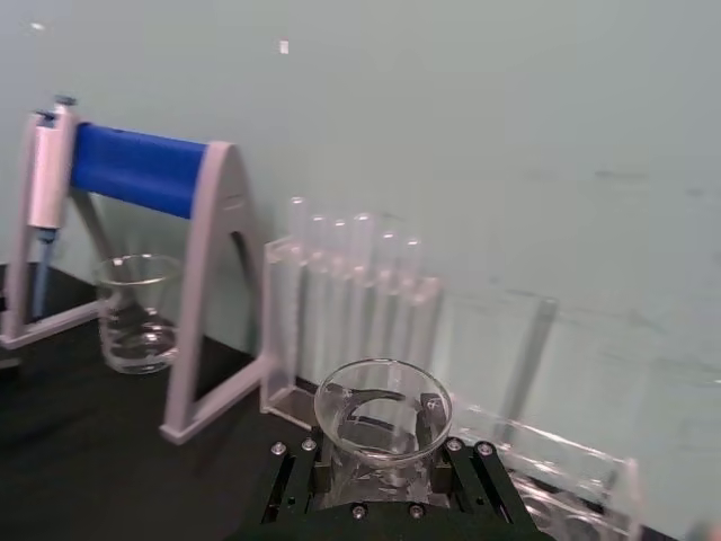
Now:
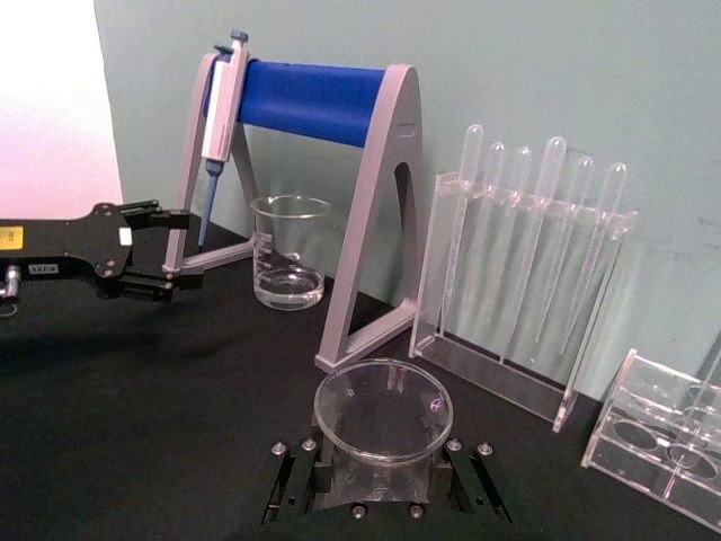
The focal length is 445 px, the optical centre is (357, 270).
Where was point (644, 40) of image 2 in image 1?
[432, 126]
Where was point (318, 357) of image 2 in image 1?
[163, 428]
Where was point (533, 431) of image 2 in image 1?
hidden
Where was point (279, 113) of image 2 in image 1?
[112, 180]
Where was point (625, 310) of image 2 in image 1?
[446, 357]
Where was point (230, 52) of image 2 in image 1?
[54, 117]
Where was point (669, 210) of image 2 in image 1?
[468, 270]
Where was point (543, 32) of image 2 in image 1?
[354, 111]
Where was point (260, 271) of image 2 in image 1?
[109, 336]
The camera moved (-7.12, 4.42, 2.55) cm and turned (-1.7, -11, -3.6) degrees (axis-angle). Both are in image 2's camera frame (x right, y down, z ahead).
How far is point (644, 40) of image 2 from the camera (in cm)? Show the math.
Same point in image 1: (432, 126)
Lens distortion: small
Corrected for the turn = (432, 126) rotated by (1.7, 11, 3.6) degrees = (535, 111)
Disparity in x = 535 - 644 = -109 px
Pixels from centre = 535 - 357 = 178 px
Depth = (focal length * move right - pixels from centre * move ahead) / disparity = (445 * (-7.12) - 178 * 2.55) / (-109) = (-3168.4 - 453.9) / (-109) = -3622.3 / (-109) = 33.2 cm
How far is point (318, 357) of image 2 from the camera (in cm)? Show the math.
Same point in image 1: (163, 428)
Lens distortion: small
Corrected for the turn = (163, 428) rotated by (1.7, 11, 3.6) degrees = (251, 395)
Disparity in x = 251 - 318 = -67 px
Pixels from centre = 251 - 357 = -106 px
Depth = (focal length * move right - pixels from centre * move ahead) / disparity = (445 * (-7.12) - (-106) * 2.55) / (-67) = (-3168.4 - (-270.3)) / (-67) = -2898.1 / (-67) = 43.3 cm
